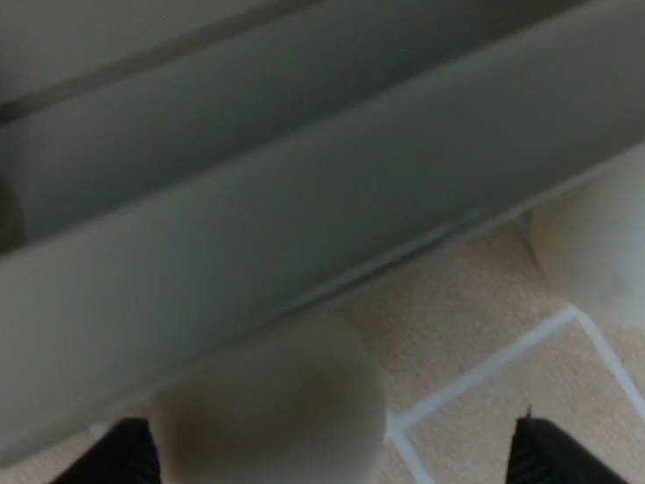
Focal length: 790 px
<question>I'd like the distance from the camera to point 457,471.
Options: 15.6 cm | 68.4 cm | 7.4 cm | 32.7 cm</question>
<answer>15.6 cm</answer>
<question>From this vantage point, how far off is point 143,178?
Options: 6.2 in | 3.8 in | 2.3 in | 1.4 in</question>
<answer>6.2 in</answer>
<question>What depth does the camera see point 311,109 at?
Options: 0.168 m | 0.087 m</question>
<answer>0.168 m</answer>
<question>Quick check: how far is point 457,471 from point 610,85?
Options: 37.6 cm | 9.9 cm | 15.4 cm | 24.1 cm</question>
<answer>9.9 cm</answer>
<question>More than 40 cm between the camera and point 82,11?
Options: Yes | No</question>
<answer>No</answer>
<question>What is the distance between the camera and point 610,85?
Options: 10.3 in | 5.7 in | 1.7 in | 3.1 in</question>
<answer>3.1 in</answer>
